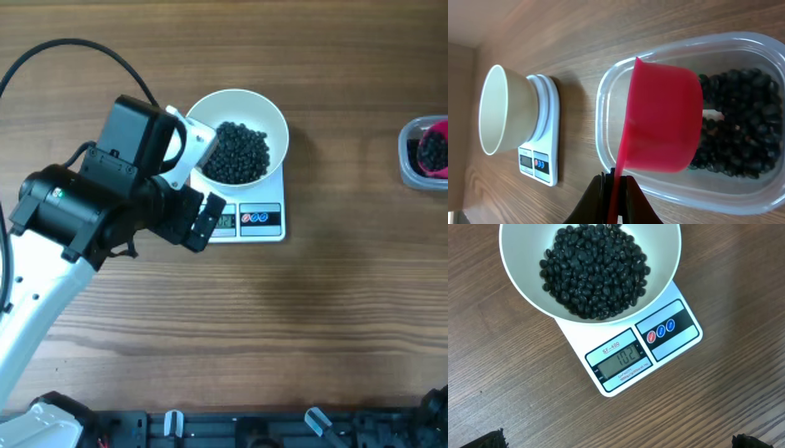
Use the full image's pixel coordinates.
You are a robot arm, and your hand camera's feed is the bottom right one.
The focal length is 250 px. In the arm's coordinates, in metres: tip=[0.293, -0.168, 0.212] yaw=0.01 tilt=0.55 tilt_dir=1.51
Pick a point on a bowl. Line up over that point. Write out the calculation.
Bowl: at (523, 261)
Spot straight below the gripper: (616, 401)
Offset right in the picture ~ -0.099 m
Offset up in the picture ~ 0.147 m
Picture right, in the arm's axes = (cos(yaw), sin(yaw)) = (cos(0.01), sin(0.01)) = (1.000, 0.010)
Picture up, in the arm's axes = (-sin(yaw), cos(yaw)) = (-0.010, 1.000)
Move = offset right * picture right + offset up * picture up = -0.099 * (1.000, 0.010) + 0.147 * (-0.010, 1.000) = (-0.100, 0.146) m
New position = tip + move = (0.293, -0.168) + (-0.100, 0.146) = (0.193, -0.022) m
Distance to move = sqrt((-0.100)**2 + 0.146**2) = 0.177 m
Lined up already (within 0.02 m)? 0.177 >= 0.02, so no
